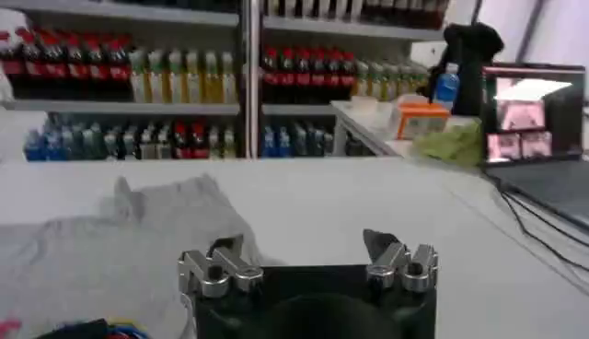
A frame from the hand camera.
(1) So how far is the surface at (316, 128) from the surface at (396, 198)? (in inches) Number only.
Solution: 41.3
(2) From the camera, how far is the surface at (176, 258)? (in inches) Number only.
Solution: 15.0
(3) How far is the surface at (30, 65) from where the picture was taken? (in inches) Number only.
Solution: 44.8
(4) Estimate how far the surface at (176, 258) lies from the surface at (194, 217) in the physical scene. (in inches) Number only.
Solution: 3.6
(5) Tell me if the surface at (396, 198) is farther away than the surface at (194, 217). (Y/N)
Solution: Y
